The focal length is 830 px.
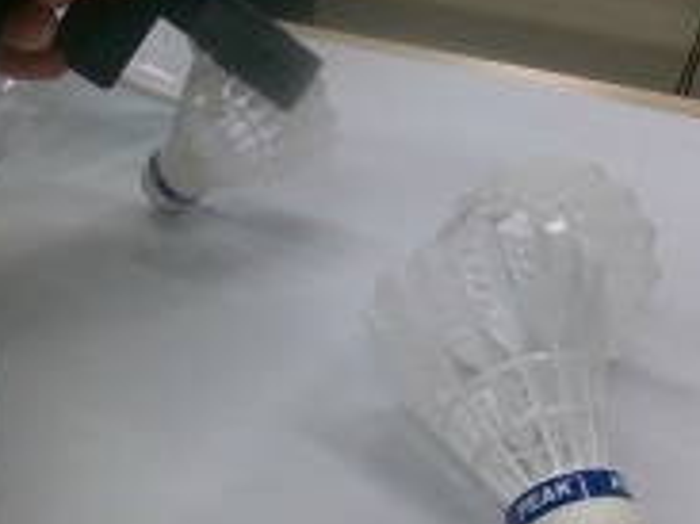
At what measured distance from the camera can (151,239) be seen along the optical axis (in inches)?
12.16

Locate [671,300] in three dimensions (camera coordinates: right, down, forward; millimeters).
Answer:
(104, 13, 278)

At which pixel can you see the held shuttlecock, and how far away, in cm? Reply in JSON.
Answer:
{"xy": [231, 131], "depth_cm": 29.6}

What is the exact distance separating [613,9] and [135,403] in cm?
153.0

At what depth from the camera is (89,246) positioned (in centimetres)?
30.2

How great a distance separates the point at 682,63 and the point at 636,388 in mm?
1452

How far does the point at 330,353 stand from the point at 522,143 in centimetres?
19.9

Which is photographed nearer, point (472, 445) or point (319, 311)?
point (472, 445)

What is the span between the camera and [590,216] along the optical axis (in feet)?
0.72

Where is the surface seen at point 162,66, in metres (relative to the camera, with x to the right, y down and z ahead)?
(-0.100, -0.103, 0.437)

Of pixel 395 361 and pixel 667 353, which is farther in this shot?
pixel 667 353

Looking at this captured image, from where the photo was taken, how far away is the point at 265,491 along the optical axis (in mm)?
195

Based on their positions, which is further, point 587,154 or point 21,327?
point 587,154

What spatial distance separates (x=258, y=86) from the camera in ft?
0.93

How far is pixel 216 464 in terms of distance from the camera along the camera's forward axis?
20.2 centimetres

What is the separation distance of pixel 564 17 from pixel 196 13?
151.0cm

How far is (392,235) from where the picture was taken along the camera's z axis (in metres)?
0.32

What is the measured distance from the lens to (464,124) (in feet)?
1.39
